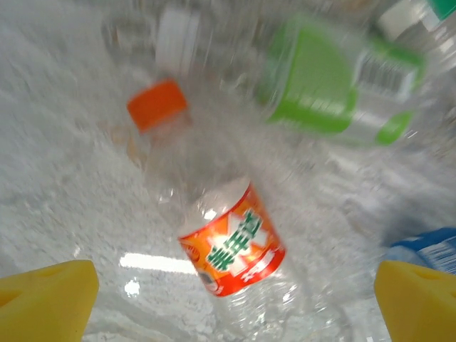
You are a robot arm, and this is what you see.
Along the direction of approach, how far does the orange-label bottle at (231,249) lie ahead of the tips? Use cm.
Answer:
Around 3.8 centimetres forward.
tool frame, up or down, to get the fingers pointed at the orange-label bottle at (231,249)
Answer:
Move down.
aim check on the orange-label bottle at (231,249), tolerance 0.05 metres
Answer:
Yes.
